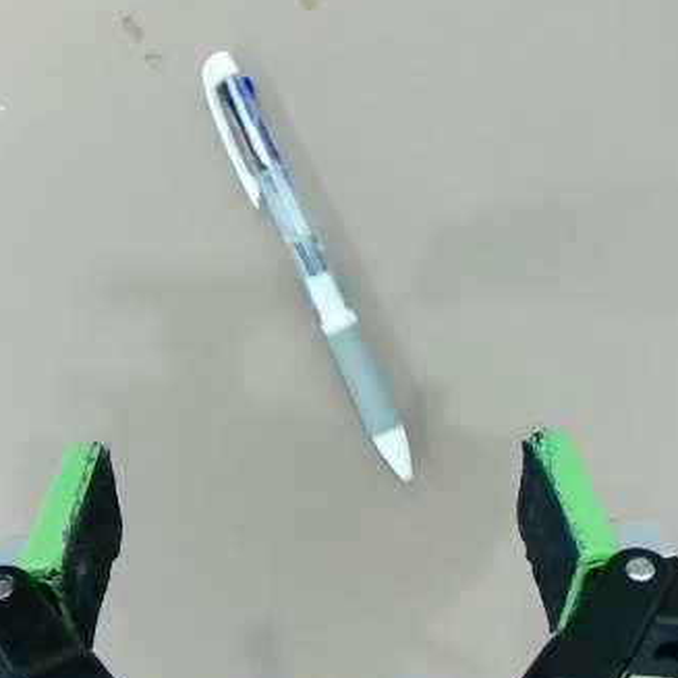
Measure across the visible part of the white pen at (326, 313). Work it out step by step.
Physical size ≈ 14.5 cm
Edge pixels: (212, 54), (399, 477)
Size in the image = √((399 - 212)² + (477 - 54)²) = 462 px
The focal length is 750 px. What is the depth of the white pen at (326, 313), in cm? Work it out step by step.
Depth = focal length · physical size / size in the image = 750 · 14.5 / 462 = 23.5 cm
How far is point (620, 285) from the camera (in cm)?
22.0
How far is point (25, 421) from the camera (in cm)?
23.7
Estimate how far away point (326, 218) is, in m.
0.23
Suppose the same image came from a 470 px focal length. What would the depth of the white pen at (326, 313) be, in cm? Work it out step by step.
Depth = focal length · physical size / size in the image = 470 · 14.5 / 462 = 14.8 cm
